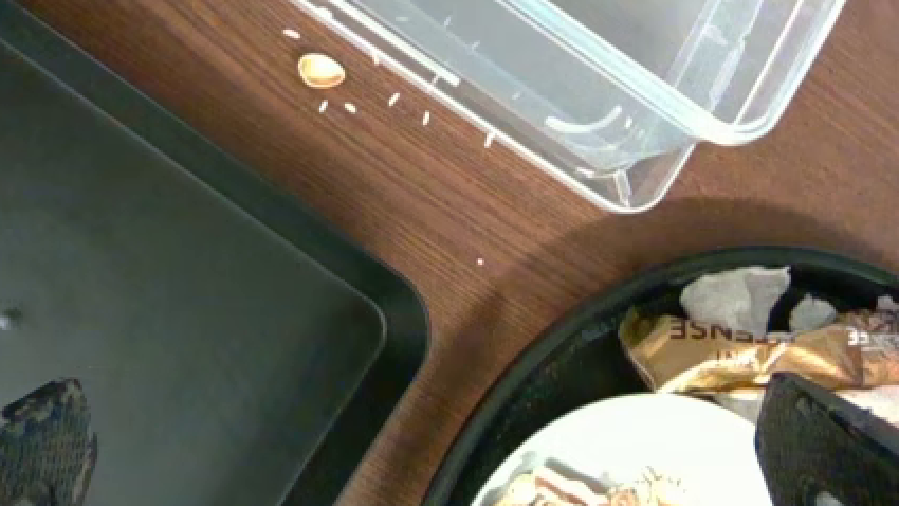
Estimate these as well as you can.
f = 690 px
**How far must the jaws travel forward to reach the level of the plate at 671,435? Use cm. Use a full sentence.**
Ignoring sideways offset, the plate at 671,435 is ahead of the fingertips along the approach axis by 13.7 centimetres.

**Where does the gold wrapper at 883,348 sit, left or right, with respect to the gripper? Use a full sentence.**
Horizontally, the gold wrapper at 883,348 is offset from the gripper to the right.

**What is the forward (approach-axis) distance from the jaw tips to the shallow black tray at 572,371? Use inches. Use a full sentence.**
Along where the gripper points, the separation between its tips and the shallow black tray at 572,371 is 6.3 inches.

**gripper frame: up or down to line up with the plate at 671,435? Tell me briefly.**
Move down.

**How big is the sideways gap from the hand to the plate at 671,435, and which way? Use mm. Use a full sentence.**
For the fingers to line up with the plate at 671,435, the hand should shift 100 millimetres to the right.

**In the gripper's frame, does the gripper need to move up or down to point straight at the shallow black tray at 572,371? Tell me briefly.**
Go down.

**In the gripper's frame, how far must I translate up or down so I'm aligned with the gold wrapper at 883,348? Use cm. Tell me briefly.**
The gripper should go 12.0 centimetres down.

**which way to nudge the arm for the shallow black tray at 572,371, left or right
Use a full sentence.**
For alignment with the shallow black tray at 572,371, the direction of travel is right.

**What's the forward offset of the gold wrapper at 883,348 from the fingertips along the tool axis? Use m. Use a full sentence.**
To be level with the gold wrapper at 883,348, the gripper must still advance 0.153 metres.

